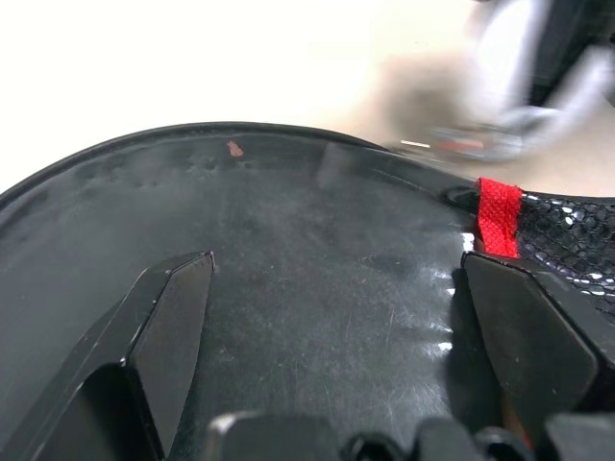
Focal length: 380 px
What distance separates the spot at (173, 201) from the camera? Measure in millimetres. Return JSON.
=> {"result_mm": 127}
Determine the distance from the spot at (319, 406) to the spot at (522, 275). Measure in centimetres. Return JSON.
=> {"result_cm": 5.4}
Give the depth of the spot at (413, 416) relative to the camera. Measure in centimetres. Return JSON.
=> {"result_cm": 8.7}
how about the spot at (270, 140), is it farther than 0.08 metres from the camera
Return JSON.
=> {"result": true}
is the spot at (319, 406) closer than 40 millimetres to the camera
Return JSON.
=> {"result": false}
